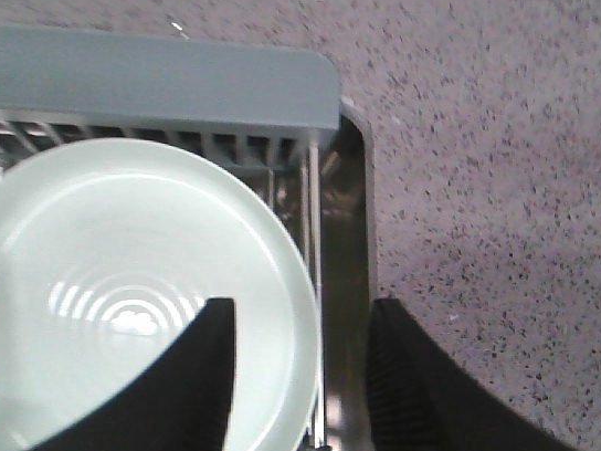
From the viewpoint of this photo, the point at (331, 82) is 24.8 cm away.
Seen from the camera, of the point at (201, 412) and the point at (551, 387) the further one is the point at (551, 387).
Relative to the camera, the point at (249, 300) sits at a depth of 26.0 cm.
Along the camera's viewing axis, the point at (11, 51) is 23.1 cm out.
The estimated depth of the point at (304, 148) from the camera is 26.2 cm.
The distance between the camera and the point at (510, 192) comes out to 25.2 cm.
A straight line from the point at (201, 412) to the point at (304, 148) would be 19.2 cm long.
